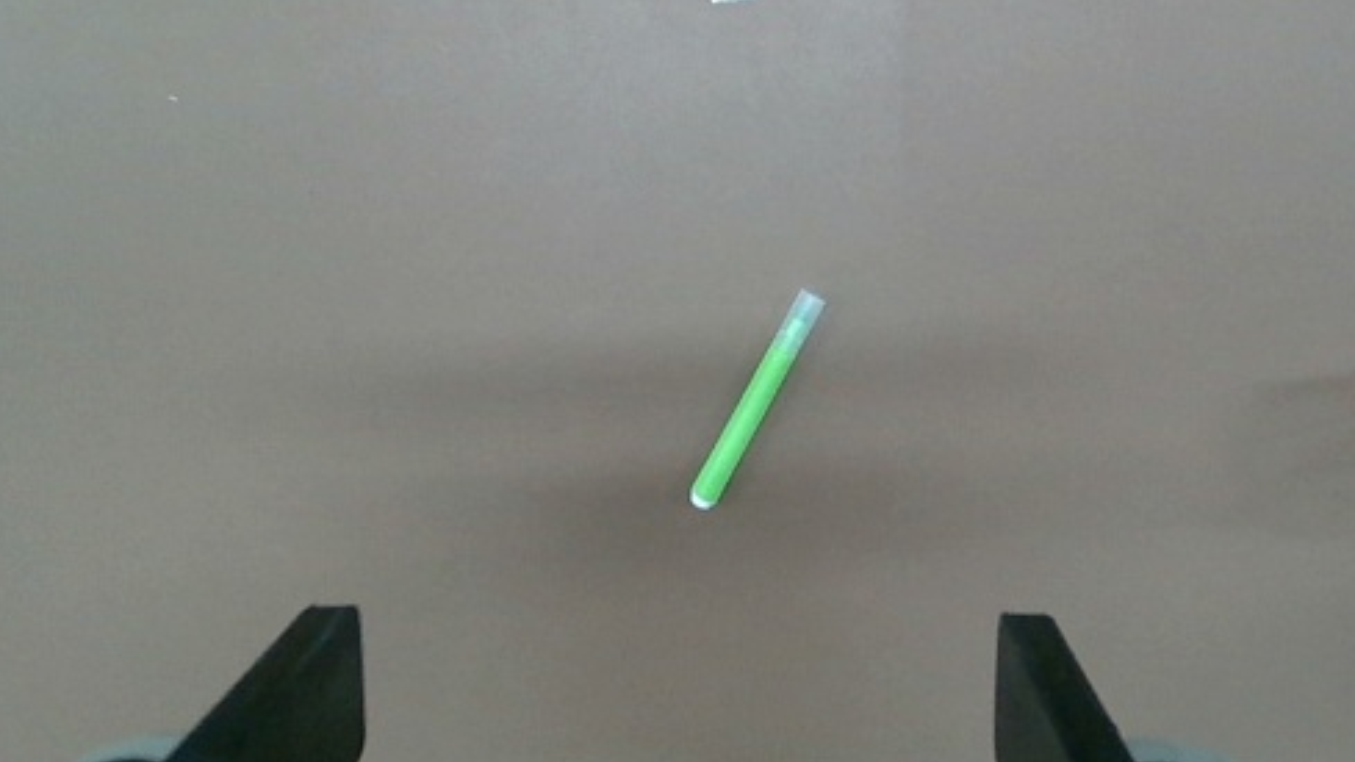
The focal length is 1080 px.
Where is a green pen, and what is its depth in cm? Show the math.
Pixel: (727, 453)
Endpoints: (697, 508), (814, 295)
Span in pixels = √((814 - 697)² + (508 - 295)²) = 243 px
Real span ≈ 13.3 cm
Distance from the camera = focal length · real span / span in pixels = 1080 · 13.3 / 243 = 59.1 cm
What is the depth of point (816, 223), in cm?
57.9
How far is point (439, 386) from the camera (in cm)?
58.4
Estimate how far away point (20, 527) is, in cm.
58.6
